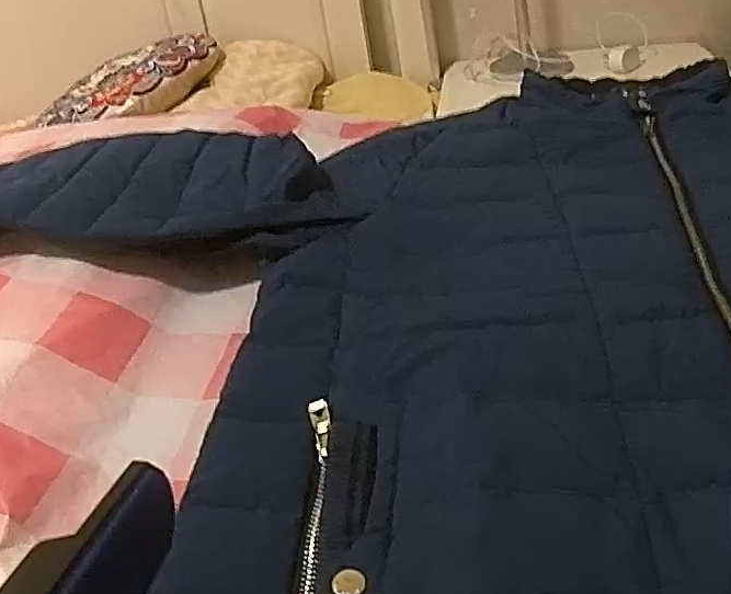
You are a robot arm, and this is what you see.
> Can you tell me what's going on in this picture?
A navy quilted jacket with metal zips is spread out on a red and white checked cloth, with cushion-like items and a white cable behind it.
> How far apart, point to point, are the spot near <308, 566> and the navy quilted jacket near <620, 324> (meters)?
~0.184 meters.
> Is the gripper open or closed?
Can't tell from this view
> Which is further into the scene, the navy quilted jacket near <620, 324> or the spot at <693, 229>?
The spot at <693, 229>.
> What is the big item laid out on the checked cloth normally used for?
Keeping warm in cold weather
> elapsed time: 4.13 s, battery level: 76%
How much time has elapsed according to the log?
The elapsed time is 4.13 s.
